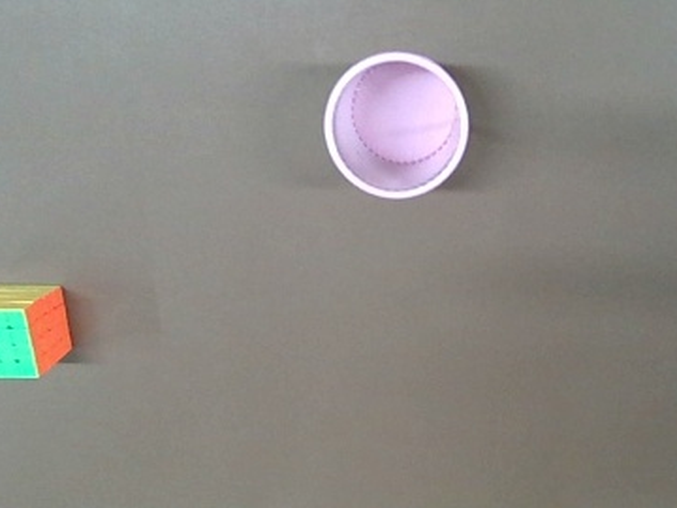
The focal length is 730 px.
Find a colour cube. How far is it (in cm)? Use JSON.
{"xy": [12, 328], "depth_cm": 56.8}
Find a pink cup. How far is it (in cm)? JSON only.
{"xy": [395, 121], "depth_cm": 54.5}
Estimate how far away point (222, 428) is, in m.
0.66
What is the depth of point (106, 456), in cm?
67.5
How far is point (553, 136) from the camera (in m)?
0.54
